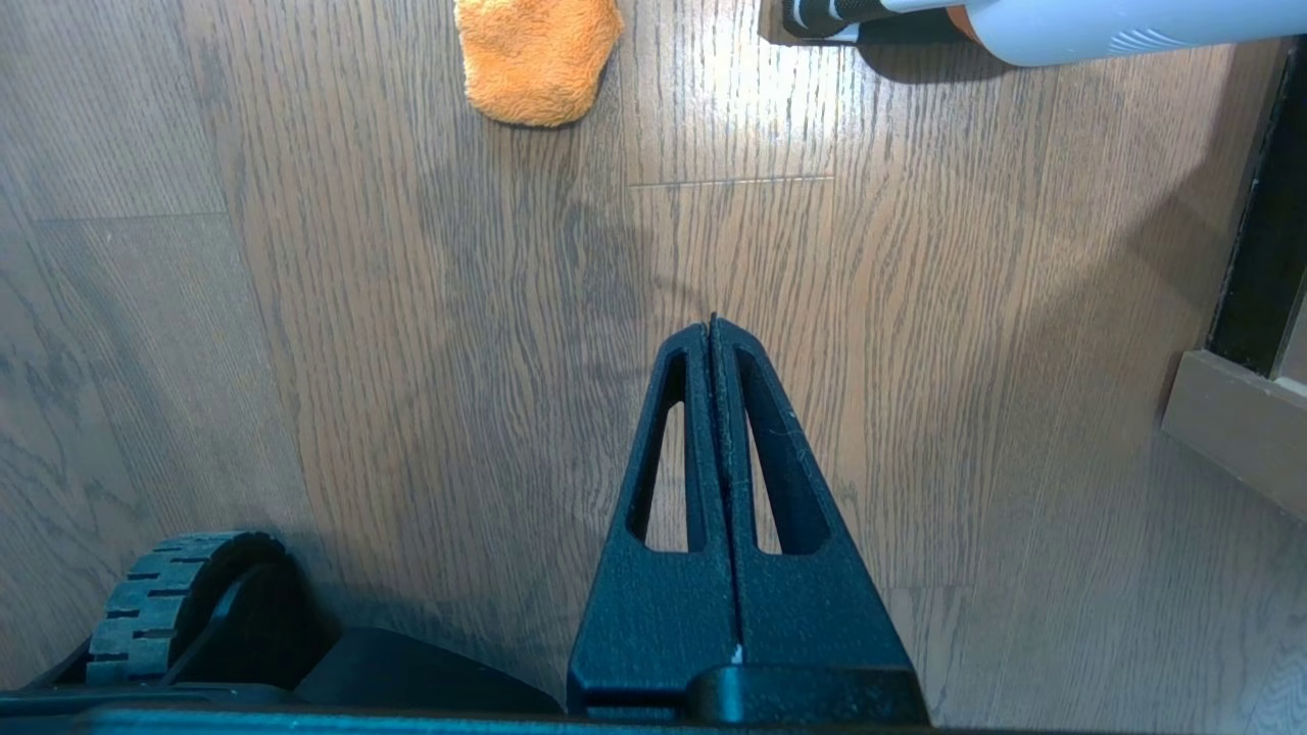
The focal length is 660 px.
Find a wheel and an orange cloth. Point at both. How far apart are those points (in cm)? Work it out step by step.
Wheel: at (165, 598), depth ≈ 39.5 cm
Orange cloth: at (537, 42), depth ≈ 35.1 cm
Difference across the image ≈ 39.2 cm
Depth difference = 39.5 - 35.1 = 4.4 cm
Total distance = √(difference across the image² + depth difference²) = √(39.2² + 4.4²) = 39.4 cm
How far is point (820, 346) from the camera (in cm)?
44.6
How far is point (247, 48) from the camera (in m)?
0.382
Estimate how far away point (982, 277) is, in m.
0.431
